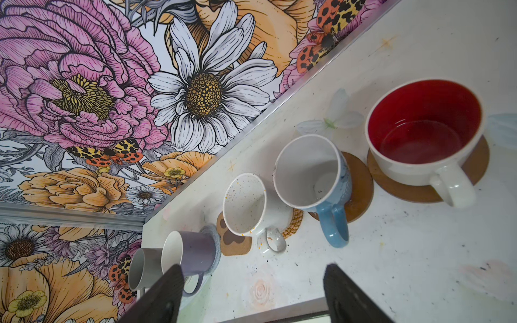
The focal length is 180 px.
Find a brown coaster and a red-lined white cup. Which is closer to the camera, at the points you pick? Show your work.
Brown coaster: at (358, 204), depth ≈ 25.6 cm
Red-lined white cup: at (424, 129), depth ≈ 22.0 cm
Depths: 22.0 < 25.6
Closer: red-lined white cup
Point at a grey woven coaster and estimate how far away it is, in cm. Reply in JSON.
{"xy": [209, 230], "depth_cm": 46.0}
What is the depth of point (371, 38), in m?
0.32
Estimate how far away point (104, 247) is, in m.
0.67
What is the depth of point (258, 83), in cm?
41.2
